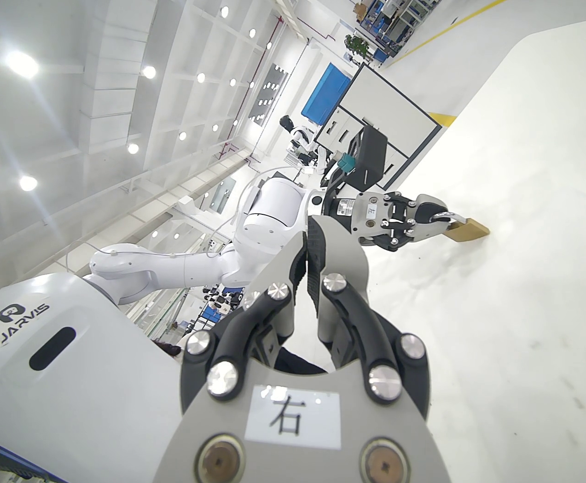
Work out whether the padlock @ <468, 230> or the surface at <278, 21> is the more distant one. Answer in JSON. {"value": "surface at <278, 21>"}
Given the surface at <209, 49> and the surface at <118, 399>, return the one farther from the camera. Answer in JSON. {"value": "surface at <209, 49>"}
What is the distance between the padlock @ <468, 230> and the surface at <209, 49>, measured point to point (centimeters)? Answer in JSON. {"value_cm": 491}
Tell me: the surface at <107, 113> or the surface at <177, 96>, which is nearer the camera? Answer in JSON. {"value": "surface at <107, 113>"}
Quick one: depth of the surface at <238, 83> (centimeters)? Answer in JSON. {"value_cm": 467}
How far from the surface at <177, 96> is the surface at <238, 83> (centimeters)? Answer in JSON. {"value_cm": 171}
Give me the depth of the surface at <231, 268>. Use centimeters. Answer in JSON. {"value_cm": 50}
